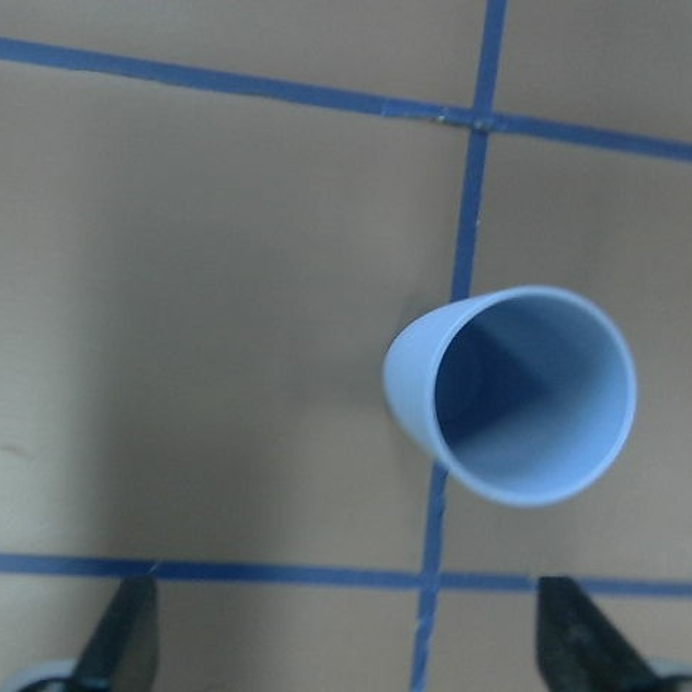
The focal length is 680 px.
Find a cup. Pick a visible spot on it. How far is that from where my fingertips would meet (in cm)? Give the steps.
Where the fingertips would meet: at (342, 598), depth ≈ 16.0 cm
Cup: at (512, 384), depth ≈ 32.7 cm
Ahead = object depth - fingertip depth = 32.7 - 16.0 = 16.7 cm
Right of the fingertips ≈ 9.4 cm
Down from the fingertips ≈ -4.3 cm
Total distance = sqrt(ahead^2 + right^2 + down^2) = sqrt(16.7^2 + 9.4^2 + (-4.3)^2) = 19.6 cm
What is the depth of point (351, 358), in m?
0.341
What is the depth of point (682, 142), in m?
0.355
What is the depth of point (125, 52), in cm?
31.7
